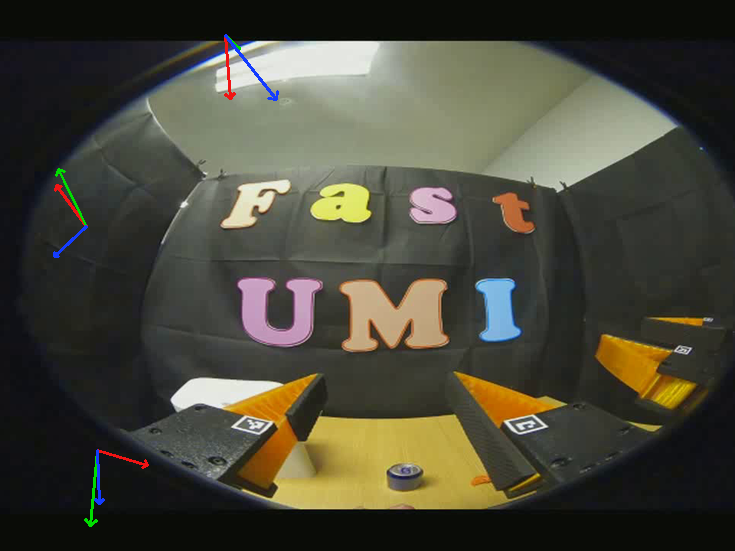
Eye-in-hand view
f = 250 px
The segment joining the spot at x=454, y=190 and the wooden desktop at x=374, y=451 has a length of 108.9 cm.
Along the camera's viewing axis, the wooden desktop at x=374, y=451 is 49.5 cm out.
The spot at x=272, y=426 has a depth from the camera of 7.2 cm.
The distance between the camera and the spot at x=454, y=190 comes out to 89.6 cm.
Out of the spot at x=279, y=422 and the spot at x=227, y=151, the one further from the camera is the spot at x=227, y=151.
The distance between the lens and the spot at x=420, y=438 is 56.1 cm.
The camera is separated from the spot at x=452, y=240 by 78.9 cm.
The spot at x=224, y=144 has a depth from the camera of 184.2 cm.
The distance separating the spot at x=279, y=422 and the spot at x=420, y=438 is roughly 70.9 cm.
